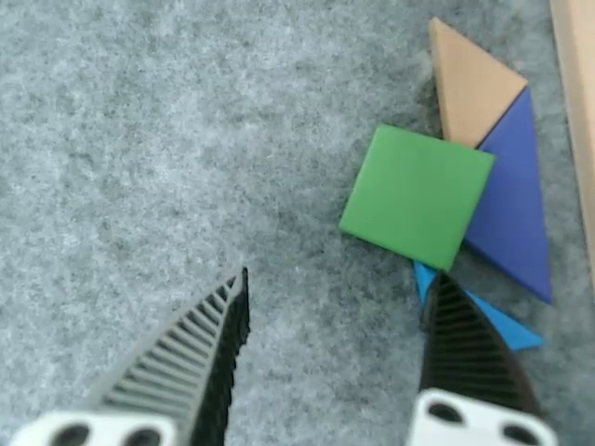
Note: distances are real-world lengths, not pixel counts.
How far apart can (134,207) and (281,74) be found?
6.6 centimetres

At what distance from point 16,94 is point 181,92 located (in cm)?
5.9

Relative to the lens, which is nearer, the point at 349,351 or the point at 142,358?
the point at 142,358

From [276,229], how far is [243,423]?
68 millimetres

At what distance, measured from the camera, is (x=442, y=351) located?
0.092 metres

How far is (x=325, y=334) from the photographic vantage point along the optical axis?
0.141 m

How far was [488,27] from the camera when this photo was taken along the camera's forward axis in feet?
0.431

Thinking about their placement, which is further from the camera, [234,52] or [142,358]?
[234,52]

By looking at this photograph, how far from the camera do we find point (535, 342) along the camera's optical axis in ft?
0.426

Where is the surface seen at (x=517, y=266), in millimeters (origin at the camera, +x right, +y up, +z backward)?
(69, -14, -128)

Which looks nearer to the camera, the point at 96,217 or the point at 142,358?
the point at 142,358

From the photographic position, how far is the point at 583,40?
0.400 feet

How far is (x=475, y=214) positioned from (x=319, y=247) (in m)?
0.049

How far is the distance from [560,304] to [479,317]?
0.055 m

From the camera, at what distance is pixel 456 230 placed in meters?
0.121

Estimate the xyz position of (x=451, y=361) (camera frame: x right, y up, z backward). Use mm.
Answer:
(34, -30, -89)

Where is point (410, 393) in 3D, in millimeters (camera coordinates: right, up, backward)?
(41, -58, -141)

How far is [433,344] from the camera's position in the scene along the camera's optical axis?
3.73 inches

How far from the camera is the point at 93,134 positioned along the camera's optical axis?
144 mm

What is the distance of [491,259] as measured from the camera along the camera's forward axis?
0.129 meters
